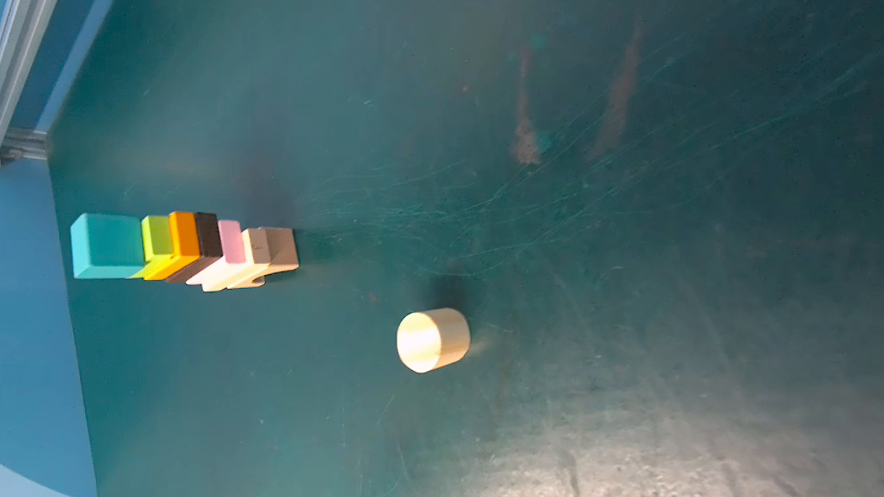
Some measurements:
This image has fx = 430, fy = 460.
Q: Let me know the length of the tan short cylinder. Answer in mm.
A: Approximately 41 mm.
Q: Along the viewing direction, how far away is the tan short cylinder (mm)?
A: Roughly 230 mm.
Q: Depth reading at the teal cube (mm)?
A: About 258 mm from the camera.
